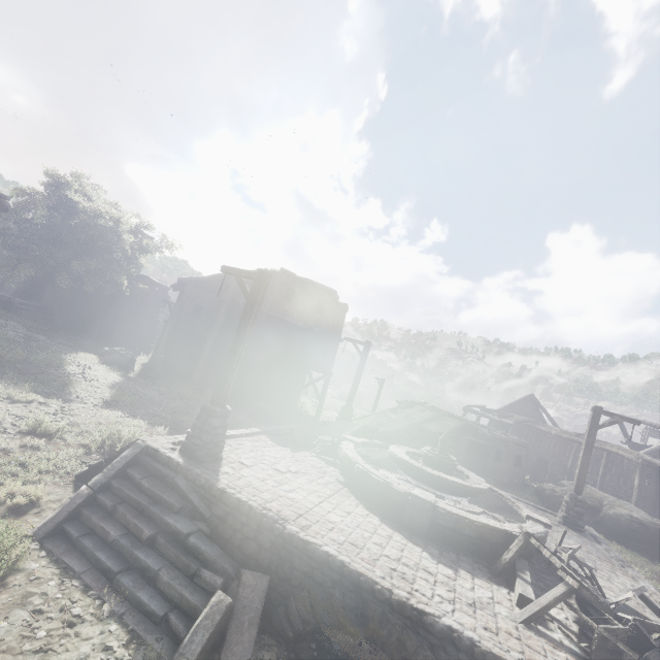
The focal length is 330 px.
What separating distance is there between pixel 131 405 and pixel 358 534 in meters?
12.5

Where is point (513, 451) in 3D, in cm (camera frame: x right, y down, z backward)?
(1413, 935, -2547)

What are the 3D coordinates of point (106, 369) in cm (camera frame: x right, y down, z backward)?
(-1284, 228, -1898)

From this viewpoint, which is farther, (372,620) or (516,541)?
(516,541)

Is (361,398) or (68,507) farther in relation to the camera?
(361,398)

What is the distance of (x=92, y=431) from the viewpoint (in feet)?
35.6

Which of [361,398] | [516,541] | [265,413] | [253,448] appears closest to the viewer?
[516,541]

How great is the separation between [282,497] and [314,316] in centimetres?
1656

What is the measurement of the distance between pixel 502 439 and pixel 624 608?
18936 millimetres

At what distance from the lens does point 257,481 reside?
763cm

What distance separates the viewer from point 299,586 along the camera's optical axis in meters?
5.55

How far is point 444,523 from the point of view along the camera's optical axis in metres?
7.50

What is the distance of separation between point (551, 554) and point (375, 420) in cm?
2358

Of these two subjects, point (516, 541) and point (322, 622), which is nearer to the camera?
point (322, 622)

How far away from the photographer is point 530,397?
134 ft

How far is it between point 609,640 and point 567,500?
9313 mm

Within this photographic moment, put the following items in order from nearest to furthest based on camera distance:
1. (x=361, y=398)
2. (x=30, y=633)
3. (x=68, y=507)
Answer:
(x=30, y=633) < (x=68, y=507) < (x=361, y=398)

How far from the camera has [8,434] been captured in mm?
9094

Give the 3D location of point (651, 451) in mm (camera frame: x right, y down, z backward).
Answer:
(25446, 9599, -26141)

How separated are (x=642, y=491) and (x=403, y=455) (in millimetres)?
27376

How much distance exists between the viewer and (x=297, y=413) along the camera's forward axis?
86.5 feet

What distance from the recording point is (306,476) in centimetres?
891

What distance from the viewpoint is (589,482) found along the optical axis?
28000mm
